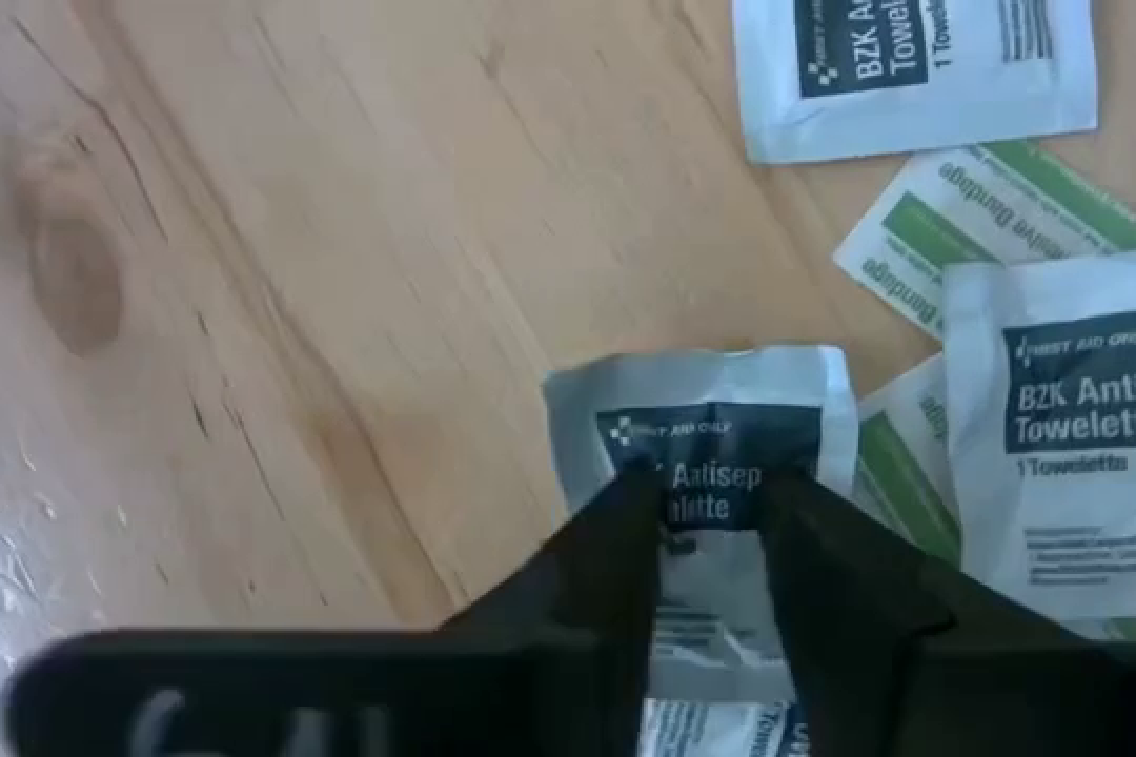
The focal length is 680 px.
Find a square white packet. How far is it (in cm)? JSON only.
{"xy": [878, 76], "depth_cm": 8.5}
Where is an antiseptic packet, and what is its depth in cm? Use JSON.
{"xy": [705, 417], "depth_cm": 9.5}
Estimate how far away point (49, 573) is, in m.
0.092
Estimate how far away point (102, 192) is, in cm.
9.1
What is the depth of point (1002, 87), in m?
0.084
